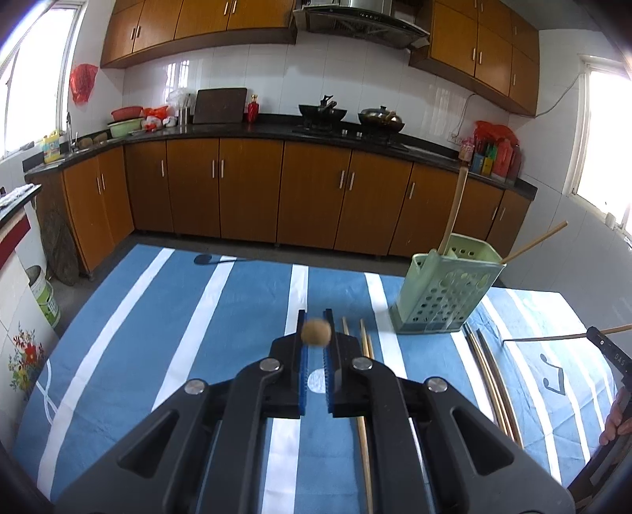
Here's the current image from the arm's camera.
does the green holder at (446, 292) exceed 0.1 m in distance from the camera
[A] Yes
[B] No
-> [A] Yes
Depth of the spot at (168, 92) minus depth of the brown ball at (316, 333)?
[A] 0.62 m
[B] 1.36 m
[C] 0.29 m
[D] 2.96 m
-> [B] 1.36 m
Give the depth of the spot at (365, 267) relative to the camera.
[A] 3.53 m
[B] 2.41 m
[C] 1.64 m
-> [C] 1.64 m
is the spot at (320, 432) further away than 0.5 m from cam
[A] No
[B] Yes
-> [A] No
Depth estimate for the spot at (322, 258), please.
[A] 1.65 m
[B] 4.84 m
[C] 2.82 m
-> [A] 1.65 m
